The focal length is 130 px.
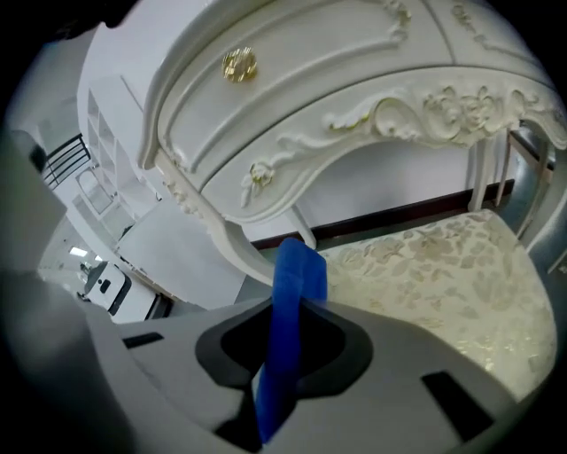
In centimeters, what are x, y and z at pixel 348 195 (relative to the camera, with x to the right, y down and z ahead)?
(29.5, -16.6, 59.0)

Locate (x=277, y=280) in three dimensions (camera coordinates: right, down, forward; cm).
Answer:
(-0.7, 3.9, 10.2)

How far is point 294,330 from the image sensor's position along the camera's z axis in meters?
0.086

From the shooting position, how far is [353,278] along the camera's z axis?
0.485 ft

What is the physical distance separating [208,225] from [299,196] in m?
0.222

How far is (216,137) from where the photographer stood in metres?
0.120

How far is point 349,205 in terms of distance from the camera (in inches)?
24.57

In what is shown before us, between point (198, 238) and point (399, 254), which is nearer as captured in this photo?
point (399, 254)

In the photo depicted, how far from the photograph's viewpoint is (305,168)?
0.135m

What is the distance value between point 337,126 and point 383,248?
0.153 meters

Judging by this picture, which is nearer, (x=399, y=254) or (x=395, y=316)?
(x=395, y=316)

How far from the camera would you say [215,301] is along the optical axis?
727 mm

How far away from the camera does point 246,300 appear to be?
79.4cm

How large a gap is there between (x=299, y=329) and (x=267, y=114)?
0.619 feet

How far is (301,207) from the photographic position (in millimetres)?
715

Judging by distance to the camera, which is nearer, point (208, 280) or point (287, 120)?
point (287, 120)

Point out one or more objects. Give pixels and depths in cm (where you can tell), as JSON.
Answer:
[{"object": "blue cloth", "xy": [289, 302], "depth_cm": 9.4}, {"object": "seat", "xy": [443, 274]}]

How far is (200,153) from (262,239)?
35.04 inches
